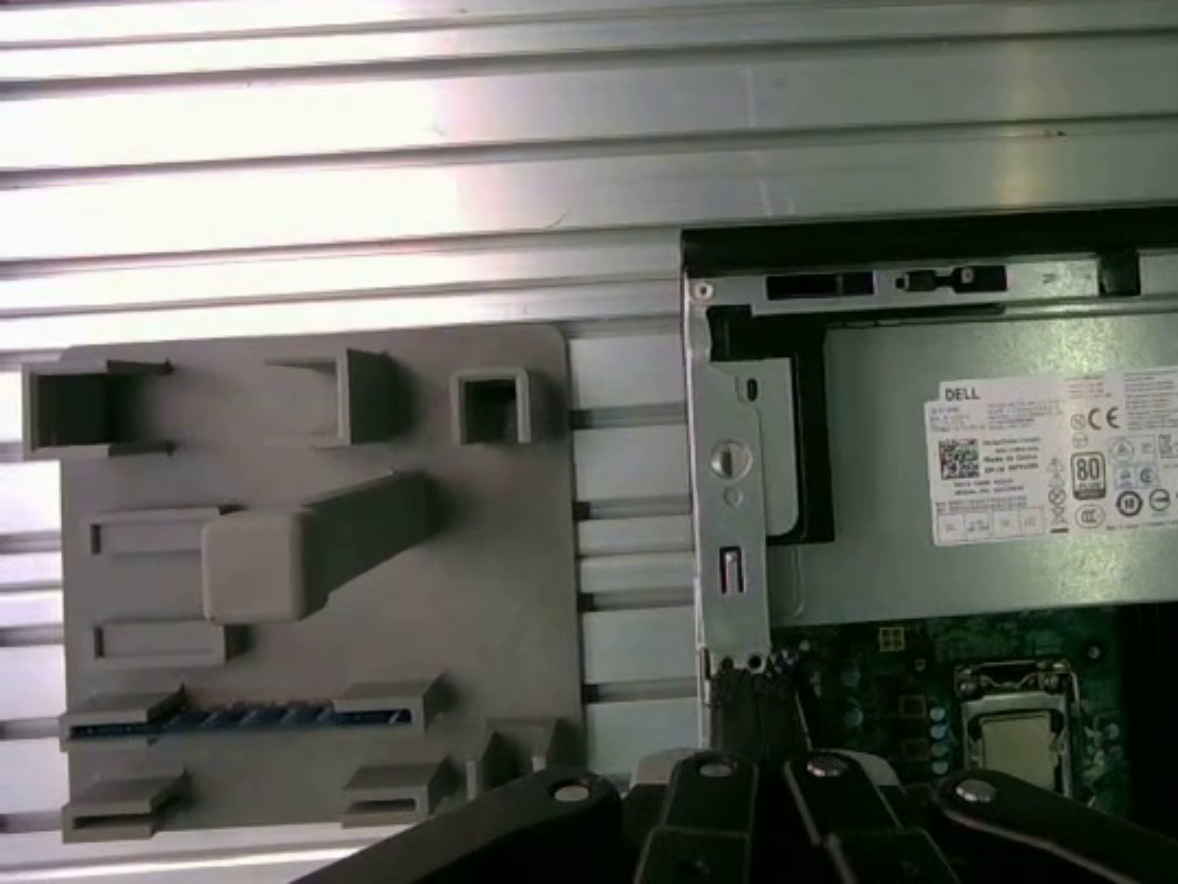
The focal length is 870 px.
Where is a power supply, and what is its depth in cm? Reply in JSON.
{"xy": [1032, 488], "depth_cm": 22.5}
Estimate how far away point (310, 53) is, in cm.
38.3
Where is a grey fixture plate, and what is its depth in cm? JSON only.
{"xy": [286, 422], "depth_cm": 37.0}
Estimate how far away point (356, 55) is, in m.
0.38
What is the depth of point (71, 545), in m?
0.37
